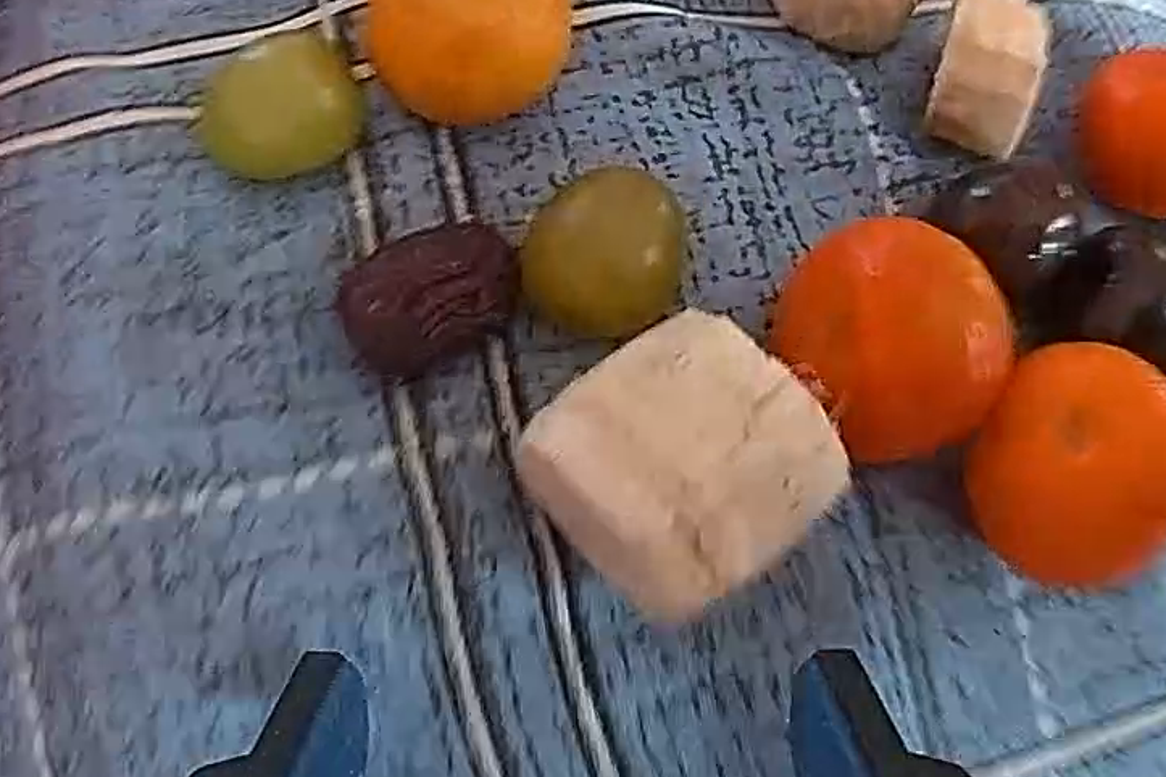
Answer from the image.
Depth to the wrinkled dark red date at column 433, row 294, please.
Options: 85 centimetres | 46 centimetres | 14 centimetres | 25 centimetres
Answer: 14 centimetres
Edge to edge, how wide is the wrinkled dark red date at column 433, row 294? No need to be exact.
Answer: 2 centimetres
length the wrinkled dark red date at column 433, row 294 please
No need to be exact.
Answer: 3 centimetres
